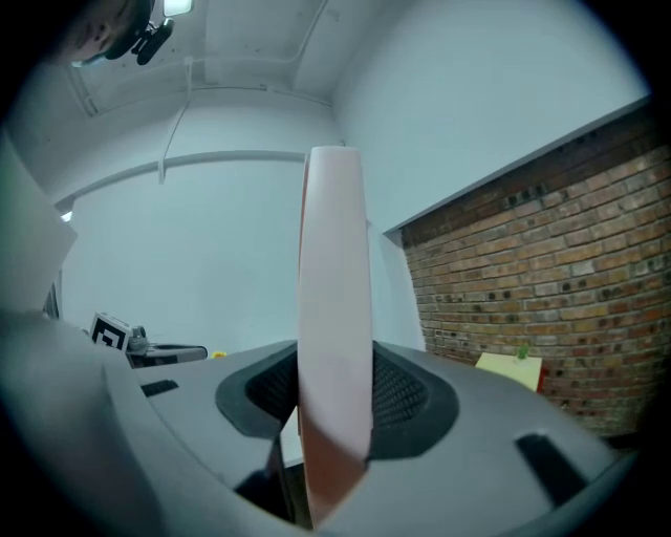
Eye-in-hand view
When the spot at pixel (x=437, y=234) and the spot at pixel (x=416, y=336) are compared by distance to the camera, the closer is the spot at pixel (x=437, y=234).
When the spot at pixel (x=254, y=188) and the spot at pixel (x=224, y=275) are compared by distance to the camera, the closer is the spot at pixel (x=224, y=275).
When the spot at pixel (x=388, y=318) and the spot at pixel (x=241, y=271) are compared by distance to the camera, the closer is the spot at pixel (x=241, y=271).
From the lens, the spot at pixel (x=440, y=318) is about 87.1 cm away.
The actual distance between the spot at pixel (x=416, y=336) and the spot at pixel (x=241, y=271) is close to 120.4 cm.
The spot at pixel (x=440, y=318) and the spot at pixel (x=437, y=234) sit about 52.2 cm from each other.
